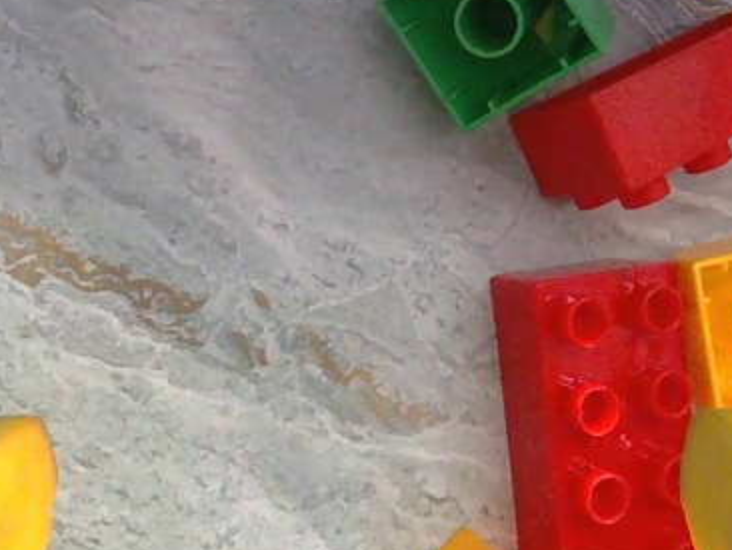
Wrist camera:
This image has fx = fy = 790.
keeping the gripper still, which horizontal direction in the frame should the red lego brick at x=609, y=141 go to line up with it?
left

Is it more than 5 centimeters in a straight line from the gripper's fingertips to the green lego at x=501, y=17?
yes

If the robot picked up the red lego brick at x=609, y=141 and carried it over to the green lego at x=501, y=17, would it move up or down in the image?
up

